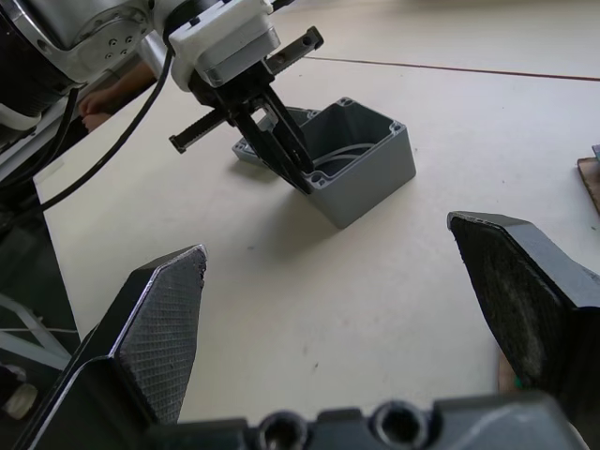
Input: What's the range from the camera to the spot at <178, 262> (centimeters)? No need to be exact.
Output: 9 cm
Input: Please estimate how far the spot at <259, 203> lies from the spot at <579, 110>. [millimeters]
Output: 236 mm
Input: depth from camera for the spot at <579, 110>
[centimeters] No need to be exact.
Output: 23 cm
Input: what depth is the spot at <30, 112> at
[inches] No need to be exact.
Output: 10 in
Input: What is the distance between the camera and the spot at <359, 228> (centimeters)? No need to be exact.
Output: 25 cm
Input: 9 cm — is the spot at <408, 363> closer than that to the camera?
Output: no
